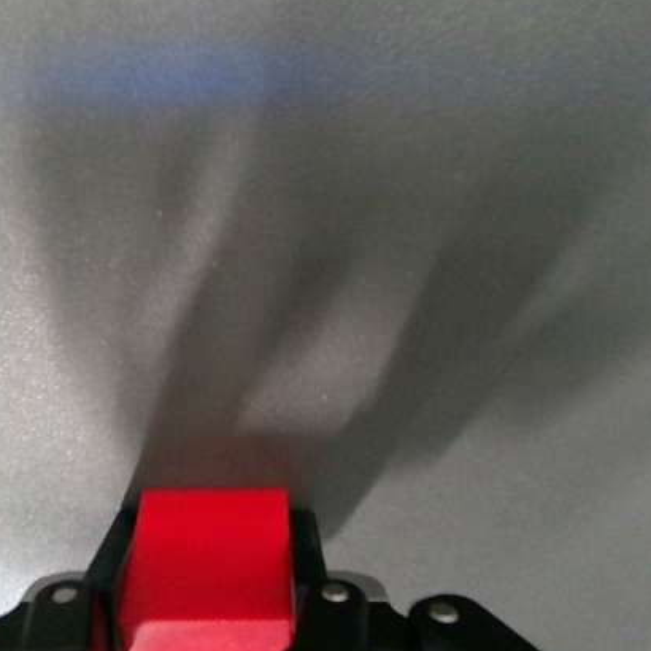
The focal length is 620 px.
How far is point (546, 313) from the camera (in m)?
0.12
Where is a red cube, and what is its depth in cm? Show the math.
Position in the image: (207, 589)
Endpoints: (115, 597), (294, 597)
Span in pixels = 294 - 115 = 179 px
True span ≈ 3.6 cm
Distance from the camera = focal length × true span / span in pixels = 620 × 3.6 / 179 = 12.5 cm
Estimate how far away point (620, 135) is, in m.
0.10
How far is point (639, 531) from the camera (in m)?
0.15
